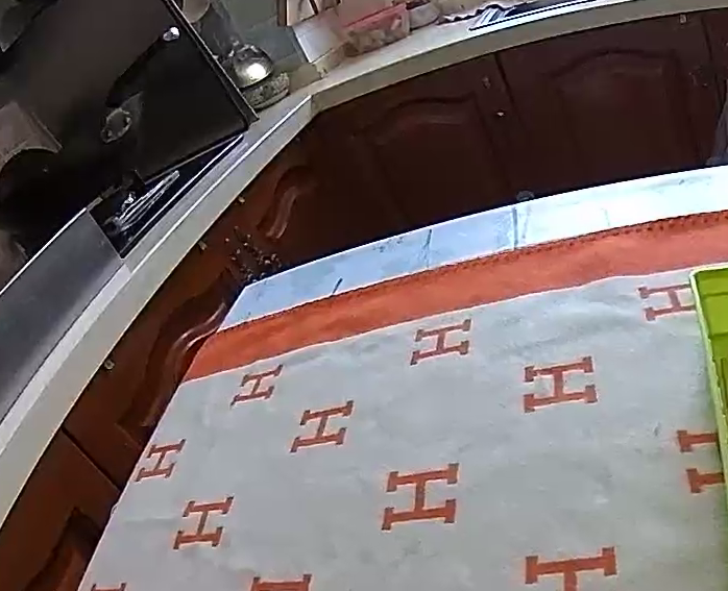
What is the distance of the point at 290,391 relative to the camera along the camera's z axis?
520mm

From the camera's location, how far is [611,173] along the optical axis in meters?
1.13

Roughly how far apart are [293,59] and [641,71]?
27.97 inches

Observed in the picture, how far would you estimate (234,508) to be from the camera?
0.43 metres

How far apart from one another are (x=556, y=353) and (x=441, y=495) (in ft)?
0.42

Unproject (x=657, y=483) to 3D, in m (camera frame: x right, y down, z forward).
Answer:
(0.150, 0.092, 0.290)

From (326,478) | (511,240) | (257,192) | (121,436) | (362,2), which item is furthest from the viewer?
(362,2)

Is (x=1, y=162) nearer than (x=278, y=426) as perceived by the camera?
No

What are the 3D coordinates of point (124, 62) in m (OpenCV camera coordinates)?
(-0.460, -0.467, 1.107)

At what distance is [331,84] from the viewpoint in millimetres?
1206

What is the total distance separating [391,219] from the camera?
130.8cm

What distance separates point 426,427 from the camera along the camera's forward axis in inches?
16.07

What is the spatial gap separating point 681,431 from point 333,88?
1.02m

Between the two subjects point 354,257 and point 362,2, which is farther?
point 362,2

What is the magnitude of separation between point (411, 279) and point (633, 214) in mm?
209

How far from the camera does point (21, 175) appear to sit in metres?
1.15

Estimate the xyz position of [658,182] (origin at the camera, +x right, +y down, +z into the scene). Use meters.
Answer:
(0.273, -0.122, 0.566)

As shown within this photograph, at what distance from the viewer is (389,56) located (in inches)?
48.15

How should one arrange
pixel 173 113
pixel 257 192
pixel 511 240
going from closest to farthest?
pixel 511 240
pixel 257 192
pixel 173 113

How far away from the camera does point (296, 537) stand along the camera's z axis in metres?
0.38

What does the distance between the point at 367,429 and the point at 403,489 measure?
0.07 m

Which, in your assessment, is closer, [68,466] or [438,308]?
[438,308]

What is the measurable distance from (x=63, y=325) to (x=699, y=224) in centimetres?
64.7
